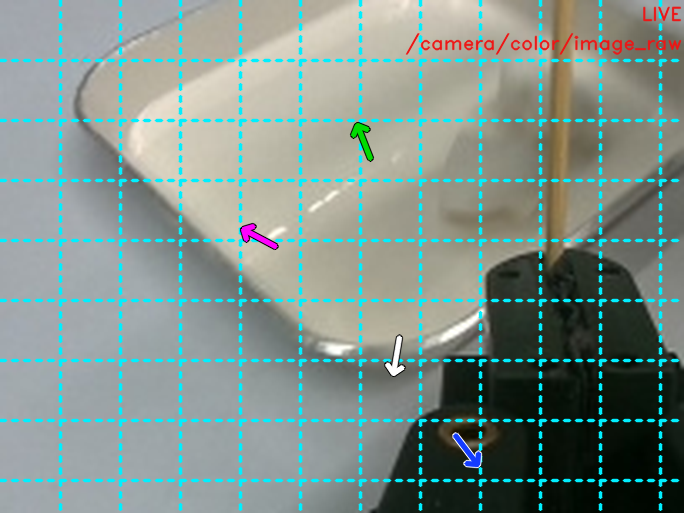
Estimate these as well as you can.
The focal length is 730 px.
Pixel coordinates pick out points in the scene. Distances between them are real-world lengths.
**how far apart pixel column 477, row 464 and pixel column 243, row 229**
149 mm

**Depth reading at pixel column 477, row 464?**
66 mm

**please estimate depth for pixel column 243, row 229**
207 mm

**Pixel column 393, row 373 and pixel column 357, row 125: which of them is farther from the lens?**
pixel column 357, row 125

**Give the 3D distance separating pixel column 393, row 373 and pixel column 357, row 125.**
90 mm

